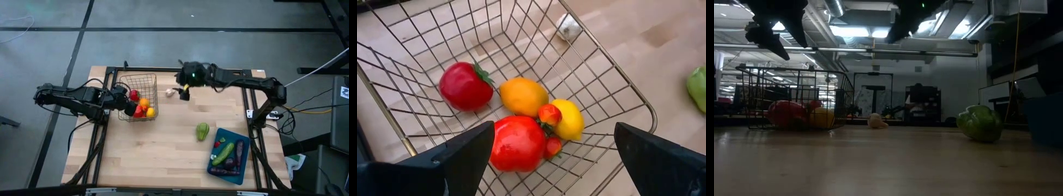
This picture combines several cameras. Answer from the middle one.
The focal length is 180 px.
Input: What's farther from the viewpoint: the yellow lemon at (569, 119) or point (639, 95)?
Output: The yellow lemon at (569, 119).
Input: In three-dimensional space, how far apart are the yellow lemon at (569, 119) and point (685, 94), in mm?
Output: 313 mm.
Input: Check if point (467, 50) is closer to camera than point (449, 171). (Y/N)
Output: N.
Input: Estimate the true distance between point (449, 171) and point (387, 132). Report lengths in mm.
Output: 252 mm.
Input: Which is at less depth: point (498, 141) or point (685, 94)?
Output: Point (498, 141).
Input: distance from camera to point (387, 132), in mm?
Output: 247 mm.
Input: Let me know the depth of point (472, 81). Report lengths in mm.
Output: 228 mm.
